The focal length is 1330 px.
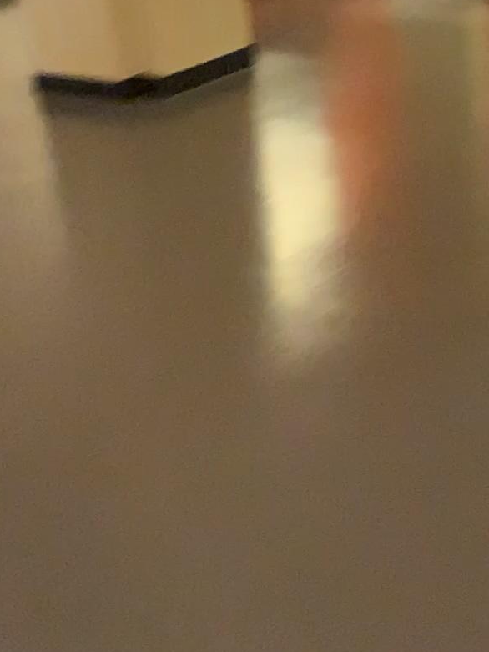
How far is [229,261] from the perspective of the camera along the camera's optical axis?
3771 mm

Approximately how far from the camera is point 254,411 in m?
2.96

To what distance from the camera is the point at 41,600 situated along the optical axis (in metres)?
2.45

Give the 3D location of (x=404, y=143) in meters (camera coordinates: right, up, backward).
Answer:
(0.56, 0.63, -4.59)

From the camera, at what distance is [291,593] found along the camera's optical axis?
236cm

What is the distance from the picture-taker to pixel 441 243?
3709 millimetres

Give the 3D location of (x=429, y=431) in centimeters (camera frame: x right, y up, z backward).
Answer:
(38, -22, -279)

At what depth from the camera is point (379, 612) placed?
2.28 metres

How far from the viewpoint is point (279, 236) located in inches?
154

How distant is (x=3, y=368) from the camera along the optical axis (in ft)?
10.9

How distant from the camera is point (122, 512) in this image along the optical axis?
8.74ft
